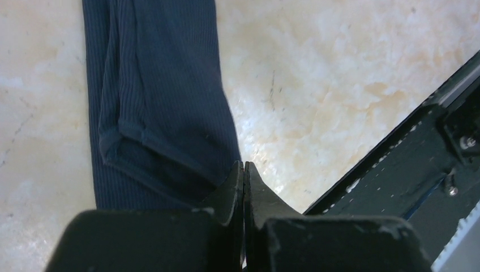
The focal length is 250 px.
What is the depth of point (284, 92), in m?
0.20
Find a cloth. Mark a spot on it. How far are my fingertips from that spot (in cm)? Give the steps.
Where the fingertips would meet: at (244, 167), depth ≈ 14.9 cm
Cloth: at (165, 153), depth ≈ 15.0 cm
Ahead = object depth − fingertip depth = 15.0 − 14.9 = 0.1 cm
Right of the fingertips ≈ -4.8 cm
Down from the fingertips ≈ -0.9 cm
Straight-line distance = √(ahead² + right² + down²) = √(0.1² + (-4.8)² + (-0.9)²) = 4.9 cm
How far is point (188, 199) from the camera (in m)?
0.16
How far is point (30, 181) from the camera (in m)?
0.14
